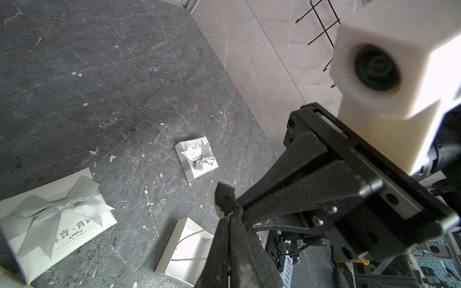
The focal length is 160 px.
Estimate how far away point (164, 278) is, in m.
0.240
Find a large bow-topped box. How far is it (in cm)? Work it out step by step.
Pixel: (51, 218)
Opposite edges: (41, 186), (72, 251)
Span in pixels = √((72 − 41)² + (251 − 186)²) = 72 px
Actual span ≈ 7.1 cm
Distance = focal length × actual span / span in pixels = 160 × 7.1 / 72 = 15.8 cm
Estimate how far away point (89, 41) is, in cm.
30.0
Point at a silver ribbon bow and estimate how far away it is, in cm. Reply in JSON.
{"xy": [202, 158], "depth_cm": 33.9}
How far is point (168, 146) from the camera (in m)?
0.330
